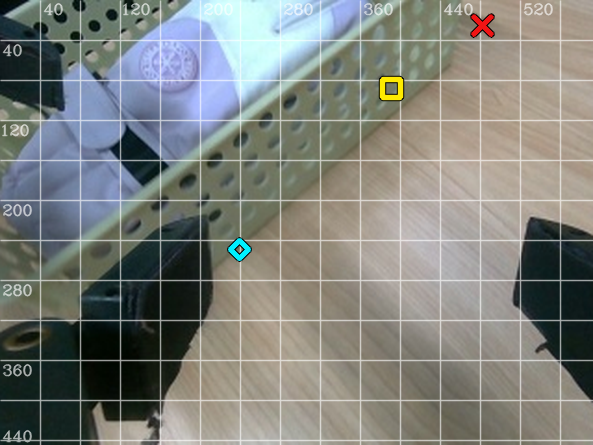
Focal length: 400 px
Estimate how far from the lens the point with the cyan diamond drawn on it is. About 23.7 cm from the camera.
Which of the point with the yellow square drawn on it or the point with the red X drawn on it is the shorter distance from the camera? The point with the yellow square drawn on it is in front.
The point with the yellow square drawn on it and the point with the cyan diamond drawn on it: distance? About 13.1 cm.
